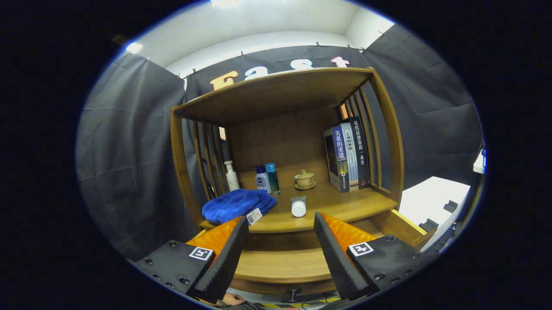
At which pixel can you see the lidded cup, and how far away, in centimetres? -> (x=305, y=178), 53.8 cm
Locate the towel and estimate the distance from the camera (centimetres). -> (x=238, y=205), 33.4 cm
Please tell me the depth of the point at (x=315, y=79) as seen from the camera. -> 30.5 cm
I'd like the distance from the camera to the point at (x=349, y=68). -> 24.3 cm
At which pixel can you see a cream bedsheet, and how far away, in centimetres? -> I don't see a cream bedsheet.
